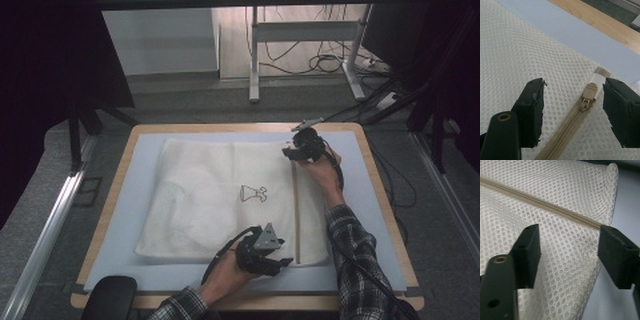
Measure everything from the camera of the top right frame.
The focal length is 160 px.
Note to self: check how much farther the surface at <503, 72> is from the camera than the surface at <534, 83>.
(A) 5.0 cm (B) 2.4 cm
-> (A)
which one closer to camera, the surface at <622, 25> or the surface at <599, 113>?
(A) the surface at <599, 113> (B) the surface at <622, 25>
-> (A)
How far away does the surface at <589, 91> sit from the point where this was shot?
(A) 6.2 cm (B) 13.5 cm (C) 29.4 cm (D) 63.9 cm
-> (B)
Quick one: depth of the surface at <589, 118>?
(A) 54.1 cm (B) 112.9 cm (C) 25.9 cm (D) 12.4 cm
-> (D)
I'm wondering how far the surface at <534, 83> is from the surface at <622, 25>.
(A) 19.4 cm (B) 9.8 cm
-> (A)
